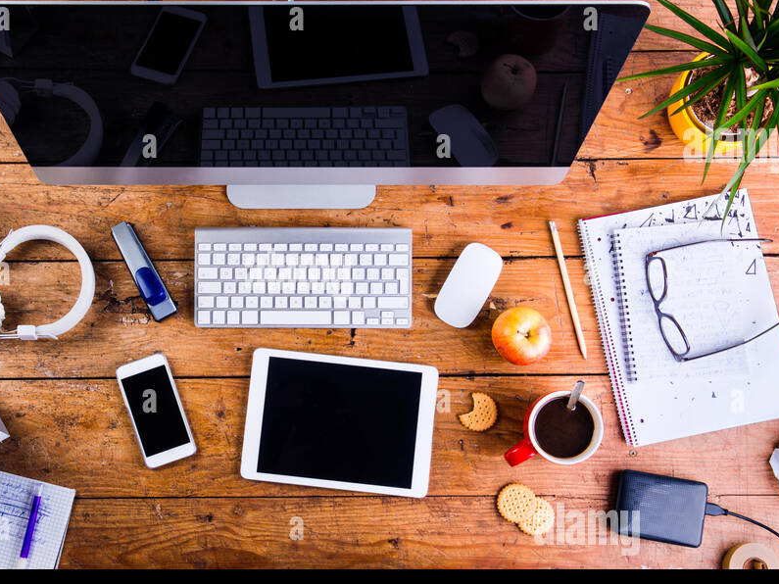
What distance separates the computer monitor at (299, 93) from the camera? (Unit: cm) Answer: approx. 81.8 cm
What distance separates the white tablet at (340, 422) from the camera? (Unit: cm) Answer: approx. 94.1 cm
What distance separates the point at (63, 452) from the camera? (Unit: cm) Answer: approx. 95.1 cm
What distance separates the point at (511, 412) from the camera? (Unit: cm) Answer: approx. 96.1 cm
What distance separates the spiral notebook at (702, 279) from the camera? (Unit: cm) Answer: approx. 95.2 cm
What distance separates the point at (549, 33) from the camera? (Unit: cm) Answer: approx. 74.7 cm
